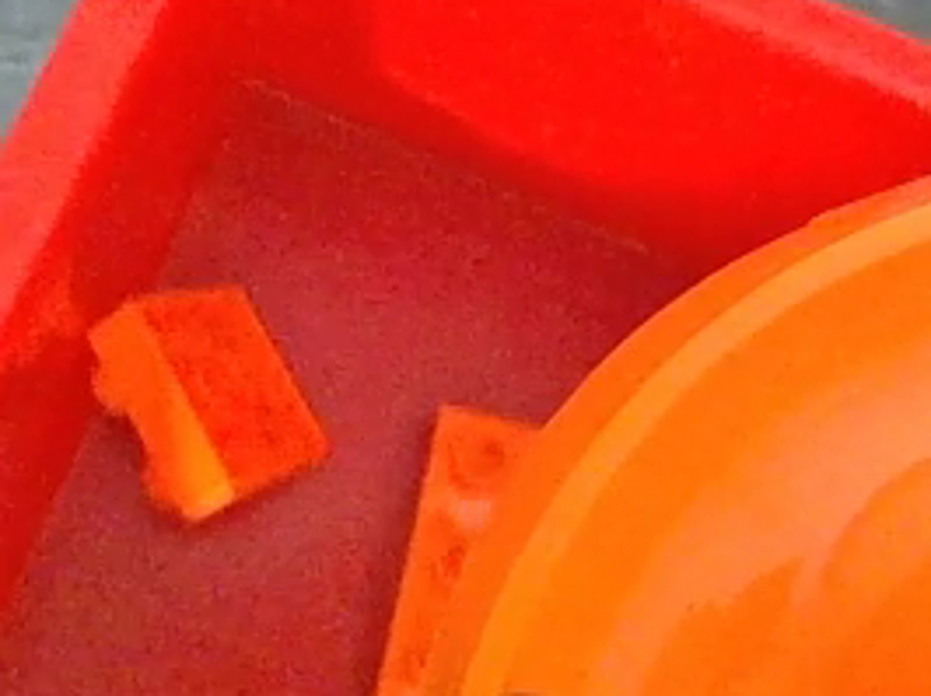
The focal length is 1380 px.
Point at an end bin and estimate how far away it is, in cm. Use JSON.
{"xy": [19, 452], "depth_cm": 17.8}
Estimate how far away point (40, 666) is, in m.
0.209
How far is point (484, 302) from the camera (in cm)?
23.7
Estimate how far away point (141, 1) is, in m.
0.160
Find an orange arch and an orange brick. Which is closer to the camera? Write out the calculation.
Orange arch: at (831, 505), depth ≈ 11.6 cm
Orange brick: at (204, 400), depth ≈ 19.8 cm
Compare the depths: 11.6 < 19.8
Answer: orange arch
